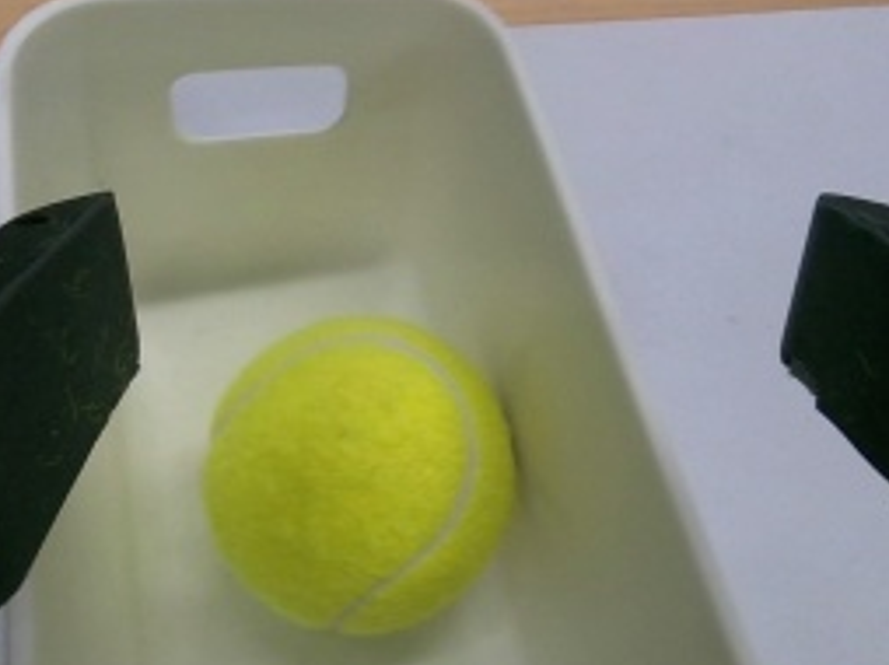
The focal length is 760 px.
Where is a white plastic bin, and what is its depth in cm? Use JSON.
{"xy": [390, 215], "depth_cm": 21.4}
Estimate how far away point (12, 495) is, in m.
0.069
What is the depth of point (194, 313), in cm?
21.6
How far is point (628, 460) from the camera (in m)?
0.125
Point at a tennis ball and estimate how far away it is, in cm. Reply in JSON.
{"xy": [358, 477], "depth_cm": 13.9}
